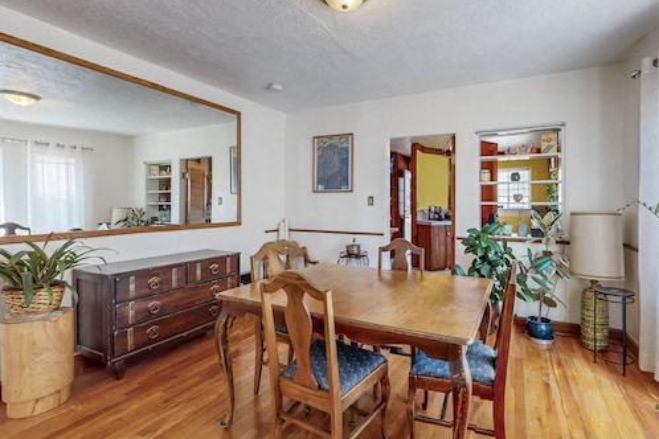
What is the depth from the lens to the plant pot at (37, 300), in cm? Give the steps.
Edge pixels: (0, 292), (66, 289)
True span across the line of sight ≈ 40.0 cm
Span in the image = √((66 − 0)² + (292 − 289)²) = 66 px
Focal length ≈ 330 px
Depth = focal length × true span / span in the image = 330 × 40.0 / 66 = 200.0 cm
